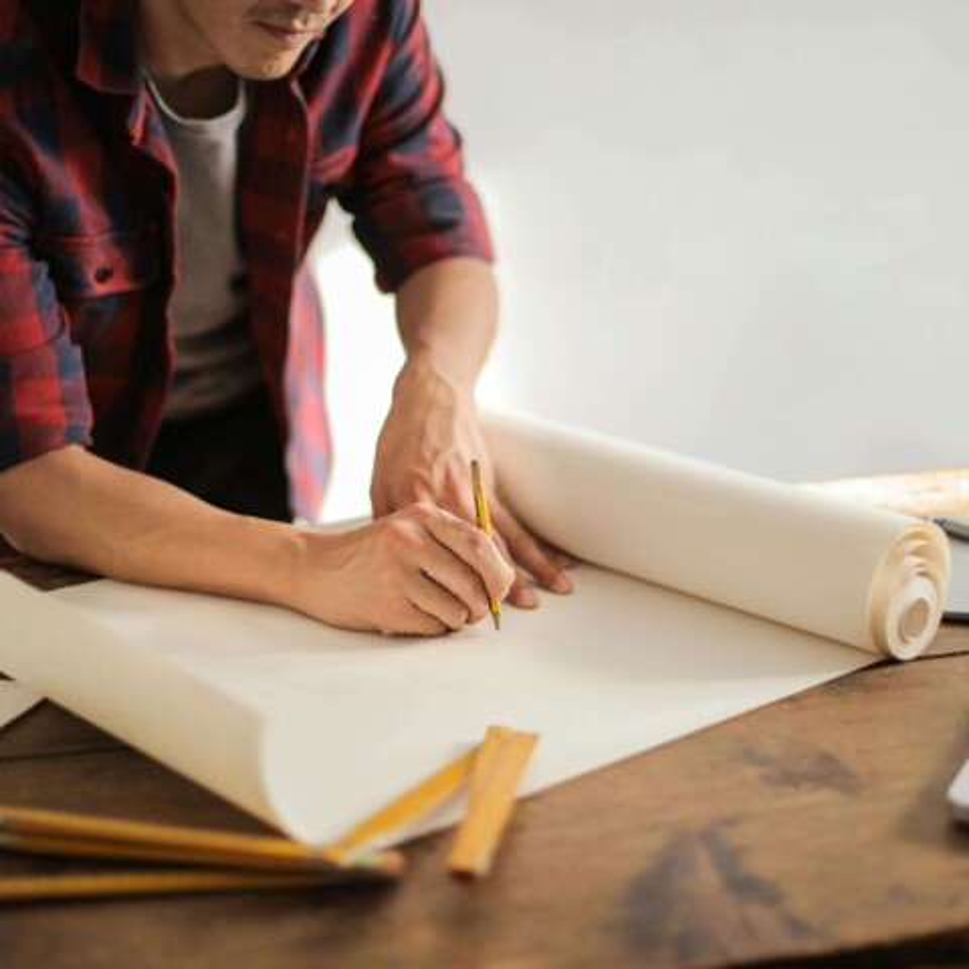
**Question:** How much distance separates the camera from the yellow pencil at column 483, row 527?
**Answer:** 1.72 m.

**Question:** which is nearer, the rolled paper at column 729, row 535 or the white t-shirt at column 206, row 265
**Answer:** The rolled paper.

**Question:** In terms of distance to the camera, which is greater: the surface at column 231, row 110 or the surface at column 511, row 118?
**Answer:** The surface at column 511, row 118.

**Question:** Depth of the surface at column 208, row 768 from the viewer?
**Answer:** 1.43 m.

**Question:** How far is the surface at column 685, row 560 from me, looking through this camera?
**Answer:** 1.73 m.

